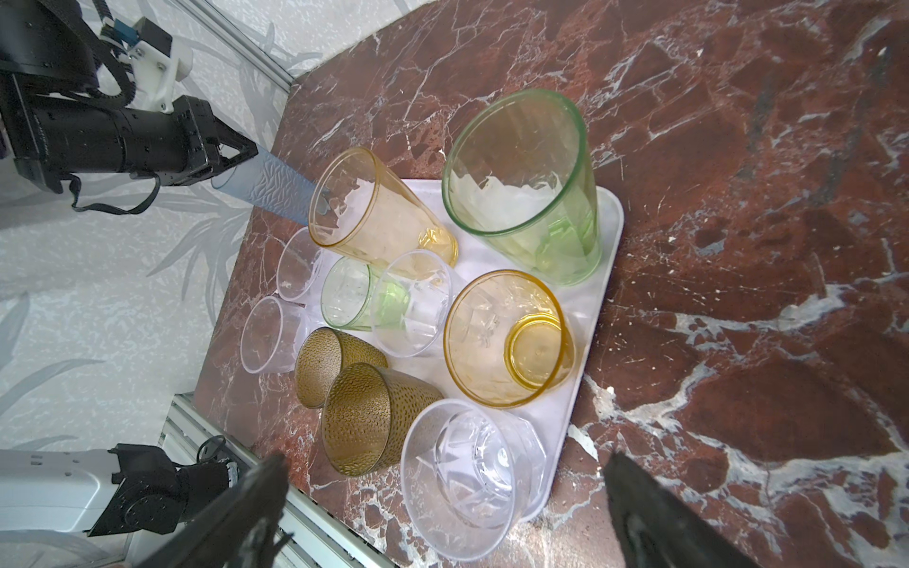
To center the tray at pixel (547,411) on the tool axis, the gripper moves 3.3 inches to the right and 4.5 inches down.
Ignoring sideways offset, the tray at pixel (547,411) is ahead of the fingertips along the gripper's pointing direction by 5.1 inches.
